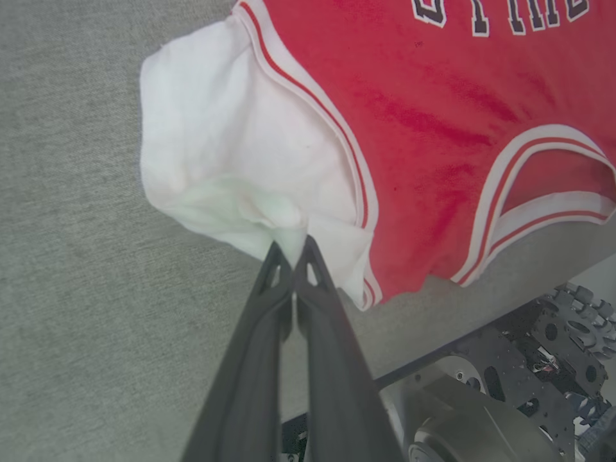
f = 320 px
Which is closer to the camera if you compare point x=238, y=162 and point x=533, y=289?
point x=238, y=162
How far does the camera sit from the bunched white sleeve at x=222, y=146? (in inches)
5.6 in
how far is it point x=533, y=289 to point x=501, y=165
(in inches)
4.6 in
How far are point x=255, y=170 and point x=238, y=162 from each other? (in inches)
0.4 in
